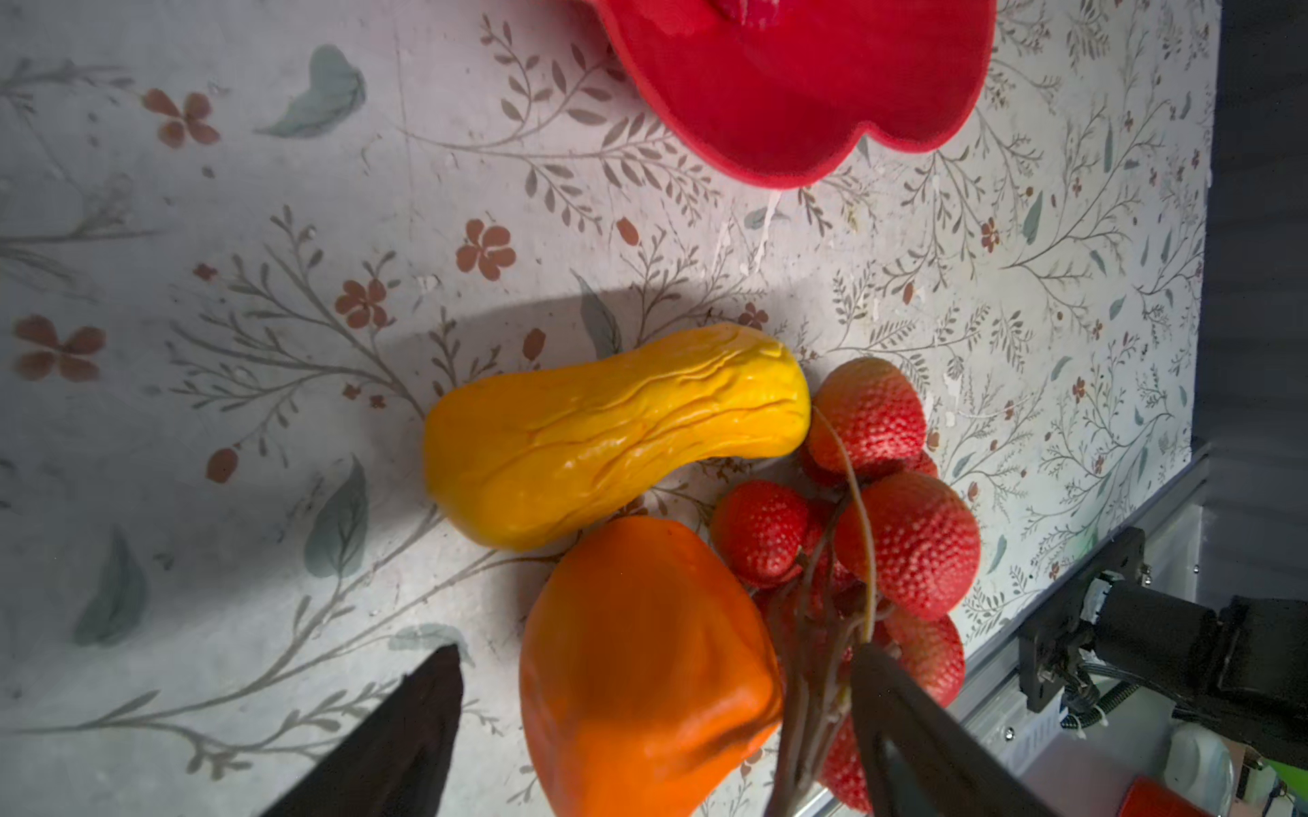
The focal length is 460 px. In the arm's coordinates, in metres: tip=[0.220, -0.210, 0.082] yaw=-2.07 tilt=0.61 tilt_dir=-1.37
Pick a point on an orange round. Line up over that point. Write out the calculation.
Orange round: at (637, 637)
Spot straight below the gripper: (611, 625)
Gap right in the image ≈ 0.005 m
Gap up in the image ≈ -0.002 m
Image right, in the arm's axes = (cos(yaw), sin(yaw)) = (cos(-2.07), sin(-2.07)) = (-0.479, -0.878)
Image up, in the arm's axes = (-sin(yaw), cos(yaw)) = (0.878, -0.479)
Move = gap right × image right + gap up × image up = 0.005 × (-0.479, -0.878) + (-0.002) × (0.878, -0.479) = (-0.004, -0.003) m
Target = tip + move = (0.220, -0.210) + (-0.004, -0.003) = (0.216, -0.213) m
Length of the move = √((-0.004)² + (-0.003)²) = 0.005 m
Already lined up (within 0.02 m)? 0.005 < 0.02, so yes
